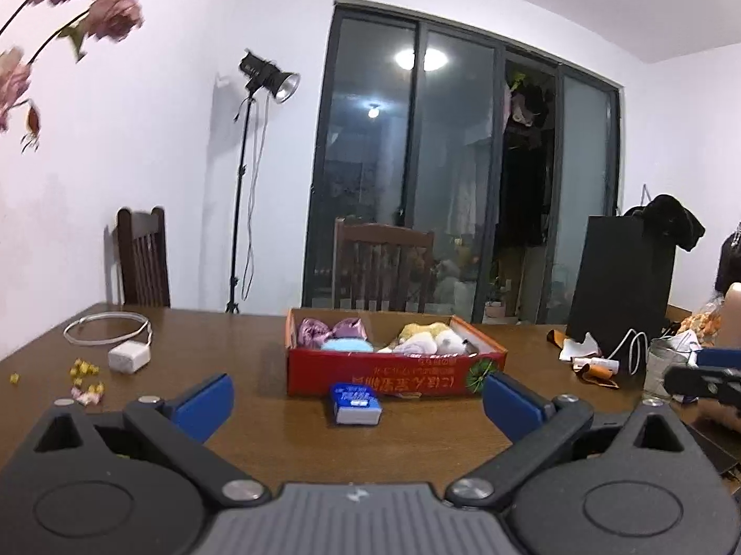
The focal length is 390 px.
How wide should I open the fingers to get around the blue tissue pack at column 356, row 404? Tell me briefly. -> Best guess: 0.057 meters.
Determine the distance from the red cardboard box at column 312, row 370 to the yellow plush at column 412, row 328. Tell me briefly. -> approx 0.273 meters
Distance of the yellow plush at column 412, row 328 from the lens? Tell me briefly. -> 0.728 meters or so.
